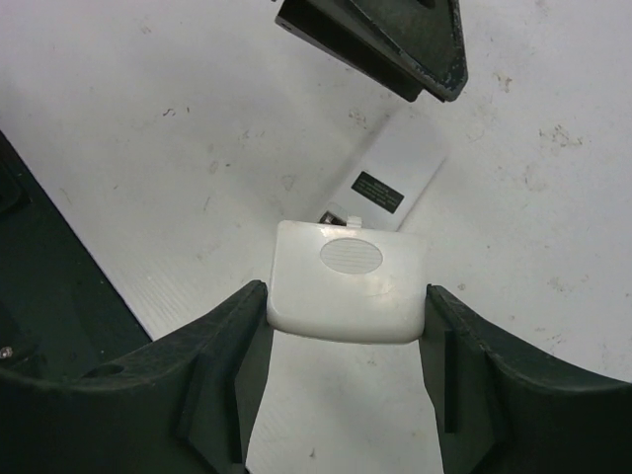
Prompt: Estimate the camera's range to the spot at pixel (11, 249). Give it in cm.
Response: Approx. 32.5 centimetres.

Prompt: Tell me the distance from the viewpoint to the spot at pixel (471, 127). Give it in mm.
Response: Approx. 348 millimetres.

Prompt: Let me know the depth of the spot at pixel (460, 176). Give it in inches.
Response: Approx. 13.3 inches.

